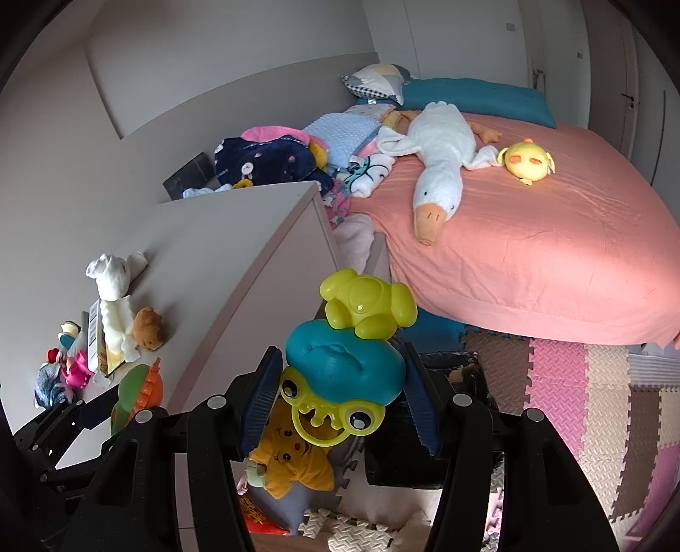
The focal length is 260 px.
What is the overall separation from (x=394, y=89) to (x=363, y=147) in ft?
3.038

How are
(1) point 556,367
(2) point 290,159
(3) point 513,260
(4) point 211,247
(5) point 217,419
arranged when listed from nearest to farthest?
(5) point 217,419 → (4) point 211,247 → (2) point 290,159 → (3) point 513,260 → (1) point 556,367

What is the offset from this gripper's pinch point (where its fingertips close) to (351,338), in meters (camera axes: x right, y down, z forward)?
(0.003, -0.016, -0.029)

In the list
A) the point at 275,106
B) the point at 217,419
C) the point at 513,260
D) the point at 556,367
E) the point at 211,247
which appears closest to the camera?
the point at 217,419

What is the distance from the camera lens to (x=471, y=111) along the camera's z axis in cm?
125.4

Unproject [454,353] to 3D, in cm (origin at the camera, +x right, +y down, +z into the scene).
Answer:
(31.6, 18.7, 65.2)

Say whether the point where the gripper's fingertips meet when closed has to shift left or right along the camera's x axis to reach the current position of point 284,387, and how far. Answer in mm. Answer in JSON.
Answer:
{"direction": "left", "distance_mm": 26}

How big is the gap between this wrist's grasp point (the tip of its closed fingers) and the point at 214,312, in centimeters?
15.8

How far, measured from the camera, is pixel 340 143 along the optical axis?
782 millimetres

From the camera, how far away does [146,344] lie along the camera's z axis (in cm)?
20.1

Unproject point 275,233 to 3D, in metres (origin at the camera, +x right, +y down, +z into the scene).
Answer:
(-0.074, -0.061, 0.292)

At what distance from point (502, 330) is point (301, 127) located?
1.211 m

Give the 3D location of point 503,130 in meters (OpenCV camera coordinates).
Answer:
(0.861, -0.816, 0.996)

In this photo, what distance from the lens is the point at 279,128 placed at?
0.642 m

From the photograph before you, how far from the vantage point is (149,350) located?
206mm

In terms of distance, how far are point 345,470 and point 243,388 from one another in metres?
0.837

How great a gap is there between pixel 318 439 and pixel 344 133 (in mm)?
958

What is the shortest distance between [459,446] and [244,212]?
1.200ft

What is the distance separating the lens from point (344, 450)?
0.744 meters

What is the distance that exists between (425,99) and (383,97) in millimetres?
273

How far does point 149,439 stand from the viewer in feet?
0.164

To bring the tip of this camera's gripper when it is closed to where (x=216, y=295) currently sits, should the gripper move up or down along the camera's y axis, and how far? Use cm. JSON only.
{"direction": "up", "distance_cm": 2.7}

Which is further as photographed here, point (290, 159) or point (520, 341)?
point (520, 341)

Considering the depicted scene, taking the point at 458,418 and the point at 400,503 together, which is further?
the point at 400,503

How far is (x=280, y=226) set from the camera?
0.298 meters

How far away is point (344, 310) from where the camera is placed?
10.7 cm

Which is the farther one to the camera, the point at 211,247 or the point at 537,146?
the point at 537,146
